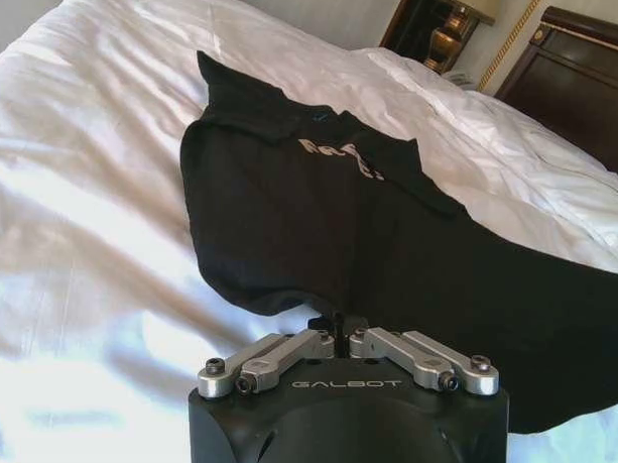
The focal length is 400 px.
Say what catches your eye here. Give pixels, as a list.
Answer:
- T-shirt (362,228)

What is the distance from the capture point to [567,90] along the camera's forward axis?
2020mm

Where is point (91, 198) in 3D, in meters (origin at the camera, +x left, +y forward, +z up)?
(0.182, 0.333, 0.028)

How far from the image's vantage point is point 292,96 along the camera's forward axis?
0.827m

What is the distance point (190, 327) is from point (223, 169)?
0.596 ft

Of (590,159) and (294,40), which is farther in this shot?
(590,159)

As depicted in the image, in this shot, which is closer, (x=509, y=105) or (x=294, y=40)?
(x=294, y=40)

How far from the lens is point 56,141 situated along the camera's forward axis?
1.229 feet

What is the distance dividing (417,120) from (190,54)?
65.5 cm

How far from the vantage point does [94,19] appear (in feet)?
2.281

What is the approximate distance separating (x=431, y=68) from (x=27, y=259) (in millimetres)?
2865

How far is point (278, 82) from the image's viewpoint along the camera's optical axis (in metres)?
0.859

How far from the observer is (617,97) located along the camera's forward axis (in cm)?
180.2

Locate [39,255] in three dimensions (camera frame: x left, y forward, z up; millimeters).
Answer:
(181, 267, -16)

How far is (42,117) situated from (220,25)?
2.449ft

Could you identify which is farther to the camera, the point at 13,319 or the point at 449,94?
the point at 449,94

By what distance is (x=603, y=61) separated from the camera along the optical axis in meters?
1.875

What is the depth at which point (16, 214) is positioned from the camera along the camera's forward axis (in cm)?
28.7
